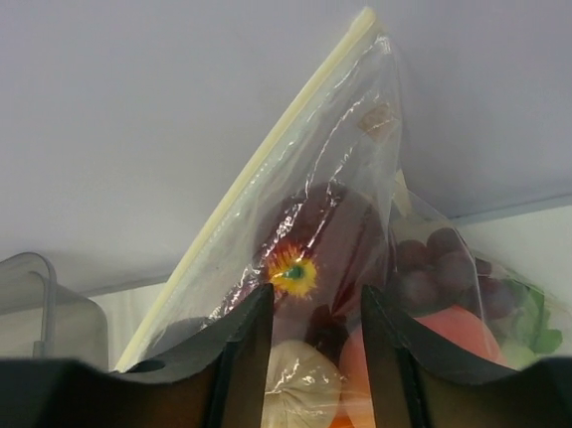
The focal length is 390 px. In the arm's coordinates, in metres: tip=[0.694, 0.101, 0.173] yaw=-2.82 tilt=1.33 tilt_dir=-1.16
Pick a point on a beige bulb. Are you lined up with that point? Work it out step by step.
Beige bulb: pixel (301, 381)
Spot straight below the gripper: (335, 310)
Gap right in the image ≈ -0.016 m
Gap up in the image ≈ -0.028 m
Image right, in the arm's axes = (cos(yaw), sin(yaw)) = (cos(-2.82), sin(-2.82)) = (-0.949, -0.316)
Image up, in the arm's axes = (-sin(yaw), cos(yaw)) = (0.316, -0.949)
Move = gap right · image right + gap up · image up = -0.016 · (-0.949, -0.316) + (-0.028) · (0.316, -0.949) = (0.006, 0.032) m
New position = tip + move = (0.694, 0.101) + (0.006, 0.032) = (0.700, 0.133) m
Distance to move = √(0.006² + 0.032²) = 0.033 m
Lined up (within 0.02 m)? 0.033 ≥ 0.02, so no
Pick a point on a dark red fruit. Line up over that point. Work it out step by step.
Dark red fruit: pixel (412, 253)
Spot straight below the gripper: (335, 310)
Gap right in the image ≈ 0.033 m
Gap up in the image ≈ 0.039 m
Image right, in the arm's axes = (cos(yaw), sin(yaw)) = (cos(-2.82), sin(-2.82)) = (-0.949, -0.316)
Image up, in the arm's axes = (-sin(yaw), cos(yaw)) = (0.316, -0.949)
Move = gap right · image right + gap up · image up = 0.033 · (-0.949, -0.316) + 0.039 · (0.316, -0.949) = (-0.019, -0.047) m
New position = tip + move = (0.694, 0.101) + (-0.019, -0.047) = (0.675, 0.054) m
Distance to move = √((-0.019)² + (-0.047)²) = 0.051 m
Lined up before moving (within 0.02 m)? 0.051 ≥ 0.02, so no
